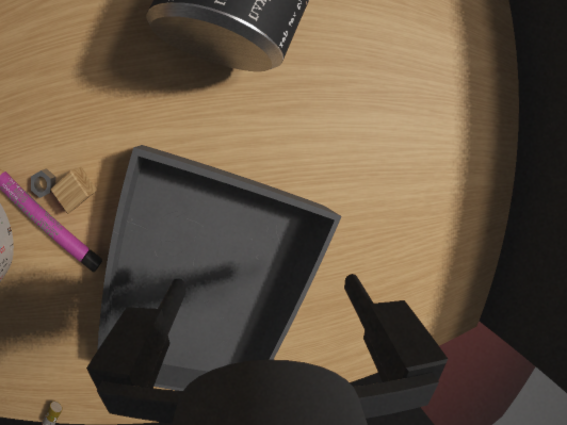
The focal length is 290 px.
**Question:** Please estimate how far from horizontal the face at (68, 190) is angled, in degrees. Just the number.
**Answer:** 0

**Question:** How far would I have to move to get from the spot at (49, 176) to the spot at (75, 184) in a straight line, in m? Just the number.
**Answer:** 0.028

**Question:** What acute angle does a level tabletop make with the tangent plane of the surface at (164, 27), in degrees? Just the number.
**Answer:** 90

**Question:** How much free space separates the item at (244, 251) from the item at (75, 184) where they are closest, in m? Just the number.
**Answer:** 0.021

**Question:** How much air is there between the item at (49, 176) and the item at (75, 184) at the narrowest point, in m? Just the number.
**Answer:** 0.005

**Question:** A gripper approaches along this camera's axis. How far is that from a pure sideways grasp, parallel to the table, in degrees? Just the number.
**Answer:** 66

